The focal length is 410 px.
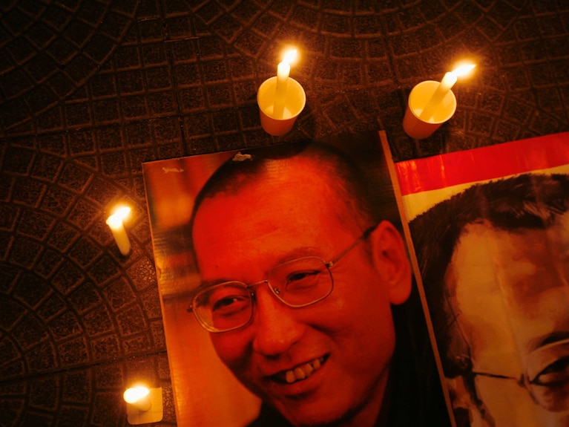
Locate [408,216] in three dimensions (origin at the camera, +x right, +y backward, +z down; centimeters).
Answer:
(24, -82, 1)

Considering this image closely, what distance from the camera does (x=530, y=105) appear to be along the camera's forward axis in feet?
2.90

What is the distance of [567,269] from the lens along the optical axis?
0.82 metres

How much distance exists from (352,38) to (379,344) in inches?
24.6

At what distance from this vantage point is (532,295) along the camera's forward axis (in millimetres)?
813

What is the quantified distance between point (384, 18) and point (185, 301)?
2.35 feet

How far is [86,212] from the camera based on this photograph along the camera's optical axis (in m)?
0.79

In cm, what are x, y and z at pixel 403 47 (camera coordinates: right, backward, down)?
(25, -89, -35)

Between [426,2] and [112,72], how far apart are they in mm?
685

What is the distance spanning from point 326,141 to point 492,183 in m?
0.34

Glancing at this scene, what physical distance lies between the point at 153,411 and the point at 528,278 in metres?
0.75

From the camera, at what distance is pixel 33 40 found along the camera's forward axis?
0.83m

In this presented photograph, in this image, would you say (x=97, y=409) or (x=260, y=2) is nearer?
(x=97, y=409)

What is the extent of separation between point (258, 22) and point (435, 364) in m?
0.77

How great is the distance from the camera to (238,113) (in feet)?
2.76

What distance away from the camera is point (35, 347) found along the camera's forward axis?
752mm

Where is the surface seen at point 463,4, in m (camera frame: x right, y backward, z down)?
(0.39, -0.91, -0.45)

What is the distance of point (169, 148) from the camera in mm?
822

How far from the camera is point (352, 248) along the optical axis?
80 centimetres
